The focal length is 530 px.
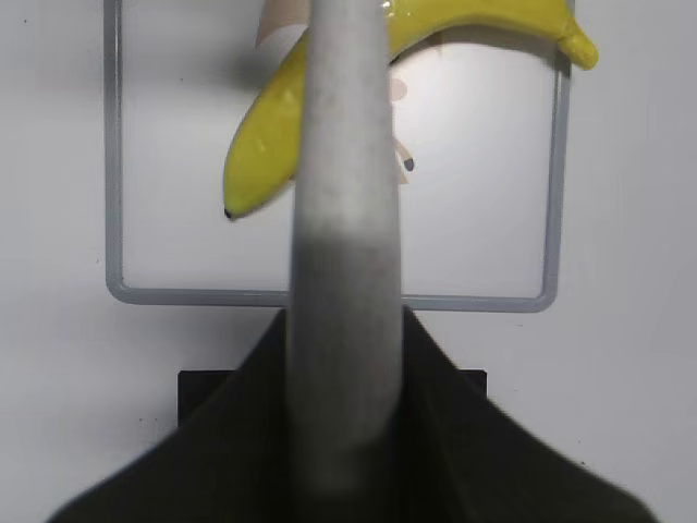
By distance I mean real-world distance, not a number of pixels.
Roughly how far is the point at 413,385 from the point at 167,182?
0.20 metres

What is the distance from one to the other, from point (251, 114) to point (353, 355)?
17.0 centimetres

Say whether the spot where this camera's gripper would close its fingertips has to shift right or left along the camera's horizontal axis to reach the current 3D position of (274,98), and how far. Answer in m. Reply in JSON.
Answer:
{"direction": "left", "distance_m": 0.031}

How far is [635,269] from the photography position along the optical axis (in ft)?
0.91

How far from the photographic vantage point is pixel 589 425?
284mm

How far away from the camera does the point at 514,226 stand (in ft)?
0.87

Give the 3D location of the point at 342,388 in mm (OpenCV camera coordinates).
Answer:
(-1, 22, 81)

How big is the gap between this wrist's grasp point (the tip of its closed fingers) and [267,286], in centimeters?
14.8

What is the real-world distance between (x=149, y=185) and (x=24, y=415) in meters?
0.13

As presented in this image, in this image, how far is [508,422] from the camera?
77 mm

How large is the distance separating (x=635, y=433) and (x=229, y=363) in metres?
0.22

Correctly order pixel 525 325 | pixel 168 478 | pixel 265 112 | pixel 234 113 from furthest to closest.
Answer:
pixel 525 325, pixel 234 113, pixel 265 112, pixel 168 478

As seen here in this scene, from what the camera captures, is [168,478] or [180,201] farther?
[180,201]

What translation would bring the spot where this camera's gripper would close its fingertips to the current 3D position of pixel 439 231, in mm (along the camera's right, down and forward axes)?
(45, -30, 144)

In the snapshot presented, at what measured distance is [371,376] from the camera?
8.2cm

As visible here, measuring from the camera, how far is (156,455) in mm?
68

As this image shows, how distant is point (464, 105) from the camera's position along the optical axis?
0.26 meters

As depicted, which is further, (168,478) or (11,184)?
(11,184)

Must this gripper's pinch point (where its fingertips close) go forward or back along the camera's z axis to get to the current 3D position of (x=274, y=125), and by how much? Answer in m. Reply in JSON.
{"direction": "forward", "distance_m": 0.104}

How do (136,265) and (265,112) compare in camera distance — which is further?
(136,265)

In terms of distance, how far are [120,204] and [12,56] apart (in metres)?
0.09

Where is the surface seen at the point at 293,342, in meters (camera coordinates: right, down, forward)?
(-0.009, 0.016, 0.085)

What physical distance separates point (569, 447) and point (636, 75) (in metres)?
0.19

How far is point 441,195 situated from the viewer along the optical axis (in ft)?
0.86

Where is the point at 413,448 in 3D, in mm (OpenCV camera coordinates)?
(10, 33, 85)

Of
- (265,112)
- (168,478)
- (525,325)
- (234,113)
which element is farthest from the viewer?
(525,325)

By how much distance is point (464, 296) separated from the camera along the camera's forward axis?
0.883 feet
